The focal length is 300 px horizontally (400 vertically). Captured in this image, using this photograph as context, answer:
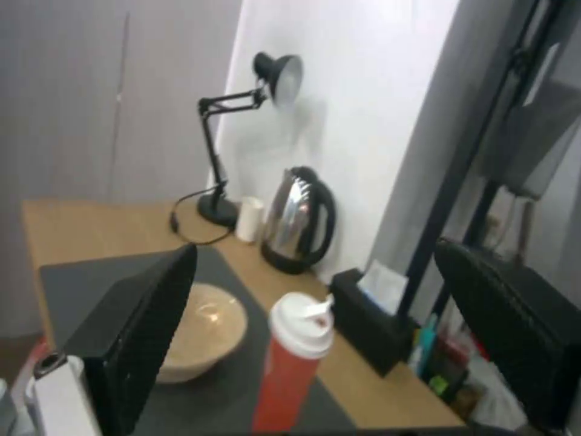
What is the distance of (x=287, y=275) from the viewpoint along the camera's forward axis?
0.919 m

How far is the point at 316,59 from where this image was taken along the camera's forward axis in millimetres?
968

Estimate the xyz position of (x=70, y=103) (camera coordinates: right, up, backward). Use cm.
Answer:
(-82.7, 32.8, -109.6)

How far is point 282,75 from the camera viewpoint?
0.798 m

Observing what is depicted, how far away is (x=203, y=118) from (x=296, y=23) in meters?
0.411

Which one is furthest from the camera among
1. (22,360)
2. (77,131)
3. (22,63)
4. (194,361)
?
(22,360)

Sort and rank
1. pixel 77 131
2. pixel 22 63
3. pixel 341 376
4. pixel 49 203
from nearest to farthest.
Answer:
pixel 341 376 < pixel 49 203 < pixel 22 63 < pixel 77 131

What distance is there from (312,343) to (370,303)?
0.419 meters

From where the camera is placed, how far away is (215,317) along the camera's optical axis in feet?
1.895

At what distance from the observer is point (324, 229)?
947 millimetres

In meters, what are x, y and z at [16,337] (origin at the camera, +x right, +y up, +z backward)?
(-1.262, -0.406, -1.348)

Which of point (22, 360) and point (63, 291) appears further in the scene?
point (22, 360)

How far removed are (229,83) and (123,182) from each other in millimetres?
566

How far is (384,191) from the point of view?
811 mm

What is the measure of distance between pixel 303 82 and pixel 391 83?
333 mm

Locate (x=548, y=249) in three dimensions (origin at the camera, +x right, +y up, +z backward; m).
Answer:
(2.029, -0.177, -2.290)

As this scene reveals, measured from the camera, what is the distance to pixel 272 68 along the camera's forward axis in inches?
31.88

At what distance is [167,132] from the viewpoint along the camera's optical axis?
1.297m

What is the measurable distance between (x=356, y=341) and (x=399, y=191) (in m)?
0.328

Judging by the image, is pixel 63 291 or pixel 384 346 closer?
pixel 63 291

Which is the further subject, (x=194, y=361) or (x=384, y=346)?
(x=384, y=346)

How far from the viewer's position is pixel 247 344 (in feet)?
2.054

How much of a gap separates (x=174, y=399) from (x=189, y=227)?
0.487m
